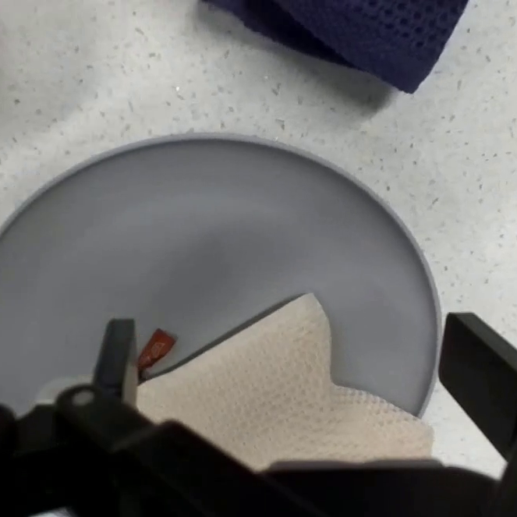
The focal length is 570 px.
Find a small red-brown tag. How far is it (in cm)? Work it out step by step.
Pixel: (155, 349)
Endpoints: (142, 371), (168, 332)
Span in pixels = √((168 - 142)² + (371 - 332)²) = 47 px
True span ≈ 2.7 cm
Distance = focal length · true span / span in pixels = 570 · 2.7 / 47 = 32.7 cm
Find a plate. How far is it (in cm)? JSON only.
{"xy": [185, 210], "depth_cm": 28.7}
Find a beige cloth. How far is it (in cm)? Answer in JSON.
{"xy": [260, 382], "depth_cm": 29.4}
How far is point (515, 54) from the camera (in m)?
0.267
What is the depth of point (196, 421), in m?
0.304
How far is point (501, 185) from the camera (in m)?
0.294
